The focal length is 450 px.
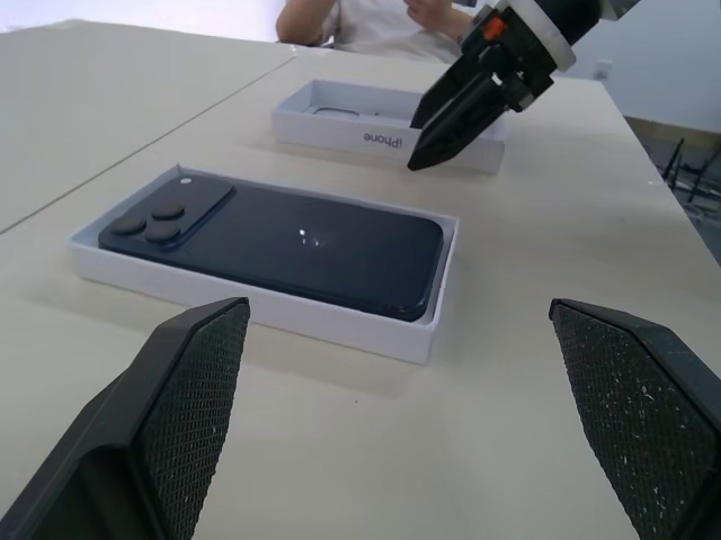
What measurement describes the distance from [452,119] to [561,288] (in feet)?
0.394

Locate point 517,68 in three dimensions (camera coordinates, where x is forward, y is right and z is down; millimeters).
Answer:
(266, 95, -124)

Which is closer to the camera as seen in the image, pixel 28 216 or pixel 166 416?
pixel 166 416

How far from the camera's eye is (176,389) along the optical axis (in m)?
0.066

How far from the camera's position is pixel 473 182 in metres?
0.328

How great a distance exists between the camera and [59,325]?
20.4cm

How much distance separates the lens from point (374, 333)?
0.598ft

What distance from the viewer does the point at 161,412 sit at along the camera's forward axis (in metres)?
0.062

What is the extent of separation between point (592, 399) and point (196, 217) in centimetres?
18.9

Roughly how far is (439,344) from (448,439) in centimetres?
4.8

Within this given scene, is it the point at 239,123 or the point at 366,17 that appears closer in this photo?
the point at 239,123

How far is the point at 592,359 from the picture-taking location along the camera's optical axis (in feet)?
0.286

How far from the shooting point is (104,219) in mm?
223

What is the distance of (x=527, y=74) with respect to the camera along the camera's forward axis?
266 millimetres

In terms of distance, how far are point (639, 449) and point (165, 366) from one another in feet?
0.251

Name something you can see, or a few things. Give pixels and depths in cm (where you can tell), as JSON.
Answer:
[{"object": "lid", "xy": [349, 117]}, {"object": "person", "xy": [373, 21], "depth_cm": 94.0}, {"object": "white box", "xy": [338, 324], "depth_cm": 18.5}]

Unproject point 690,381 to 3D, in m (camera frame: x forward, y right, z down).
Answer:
(0.064, 0.048, 0.016)
